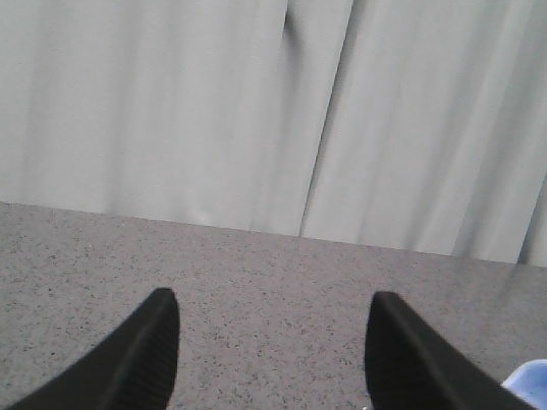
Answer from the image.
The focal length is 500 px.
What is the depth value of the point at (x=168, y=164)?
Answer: The camera is 0.635 meters from the point at (x=168, y=164).
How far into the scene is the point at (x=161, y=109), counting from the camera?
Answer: Around 0.612 meters.
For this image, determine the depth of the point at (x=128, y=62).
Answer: 0.574 meters, roughly.
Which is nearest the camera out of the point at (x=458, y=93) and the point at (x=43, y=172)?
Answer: The point at (x=43, y=172), I think.
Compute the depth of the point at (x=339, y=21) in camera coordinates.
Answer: It's about 0.603 meters away.
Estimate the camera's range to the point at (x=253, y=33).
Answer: I'd estimate 0.580 meters.
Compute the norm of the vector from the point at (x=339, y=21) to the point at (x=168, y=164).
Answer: ~0.276 meters
